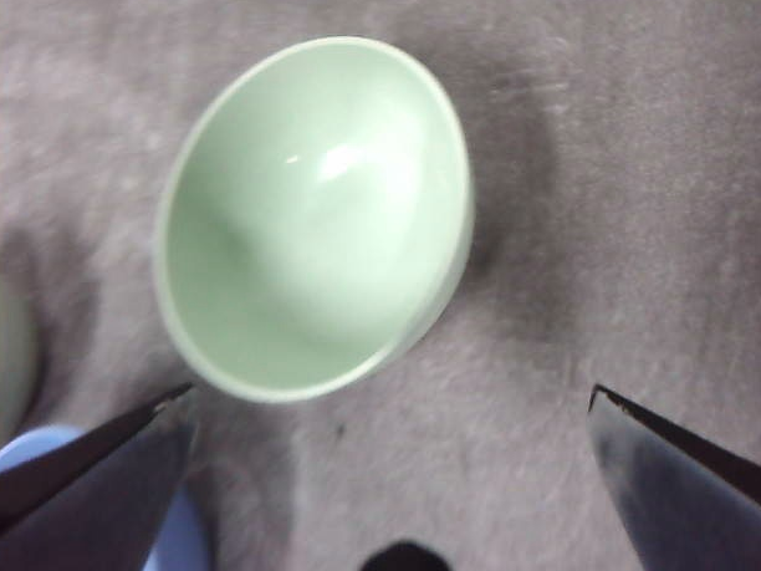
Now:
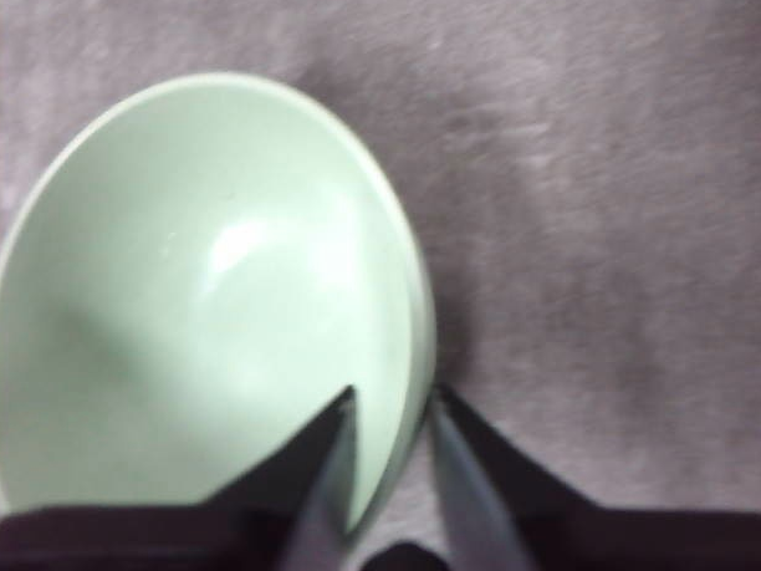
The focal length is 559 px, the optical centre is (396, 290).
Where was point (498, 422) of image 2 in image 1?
[516, 295]
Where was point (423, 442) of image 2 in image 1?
[463, 308]
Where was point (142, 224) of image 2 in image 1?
[270, 150]
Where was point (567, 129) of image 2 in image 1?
[580, 87]
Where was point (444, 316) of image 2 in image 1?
[483, 220]
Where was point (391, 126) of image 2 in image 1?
[452, 86]
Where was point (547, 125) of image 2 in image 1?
[566, 83]
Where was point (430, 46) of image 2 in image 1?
[484, 28]
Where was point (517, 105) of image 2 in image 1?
[545, 70]
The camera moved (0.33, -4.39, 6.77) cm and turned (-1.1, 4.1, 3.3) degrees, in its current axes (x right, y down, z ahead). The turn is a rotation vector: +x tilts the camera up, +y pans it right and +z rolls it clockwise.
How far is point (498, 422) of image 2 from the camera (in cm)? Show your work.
In image 1: (516, 295)
Lens distortion: small
Without the rotation = (516, 295) rotated by (1.1, -4.1, -3.3) degrees = (475, 279)
Shift in y = 279 − 422 = -143 px
Pixels from centre = 279 − 290 = -11 px
Depth = (focal length × move down − pixels from centre × move ahead) / shift = (559 × (-4.39) − (-11) × 6.77) / (-143) = (-2454.01 − (-74.47)) / (-143) = -2379.54 / (-143) = 16.6 cm
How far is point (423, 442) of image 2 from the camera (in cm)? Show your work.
In image 1: (463, 308)
Lens distortion: small
Without the rotation = (463, 308) rotated by (1.1, -4.1, -3.3) degrees = (423, 294)
Shift in y = 294 − 442 = -148 px
Pixels from centre = 294 − 290 = 4 px
Depth = (focal length × move down − pixels from centre × move ahead) / shift = (559 × (-4.39) − 4 × 6.77) / (-148) = (-2454.01 − 27.08) / (-148) = -2481.09 / (-148) = 16.8 cm
